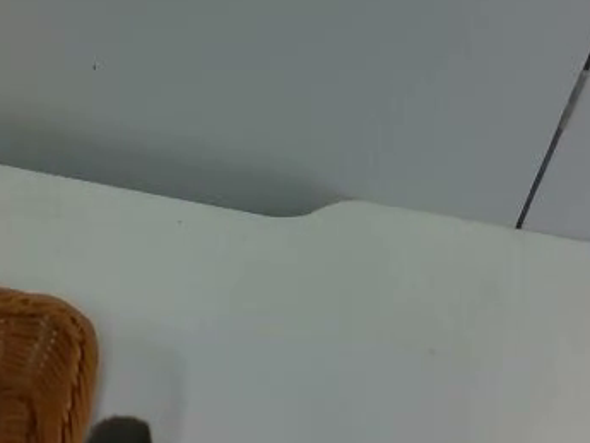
further back: point 407,161 or point 486,9: point 407,161
range to point 175,69 (inches): 26.1
distance from point 407,161 to point 505,216 (inches): 3.2
point 120,62 distance to camera (inches): 26.2
camera depth of point 154,163 (inches): 29.2
point 501,411 z distance from camera (inches): 25.0
point 505,216 observed depth (inches): 28.4
